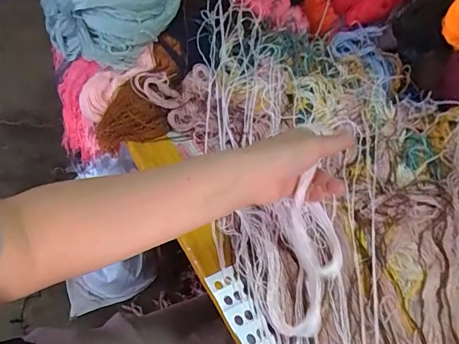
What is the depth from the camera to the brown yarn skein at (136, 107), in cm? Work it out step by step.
Edge pixels: (174, 36), (104, 152)
Real span across the view ≈ 20.9 cm
Span in the image = √((174 - 104)² + (152 - 36)²) = 135 px
Focal length ≈ 420 px
Depth = focal length · real span / span in the image = 420 · 20.9 / 135 = 65.0 cm
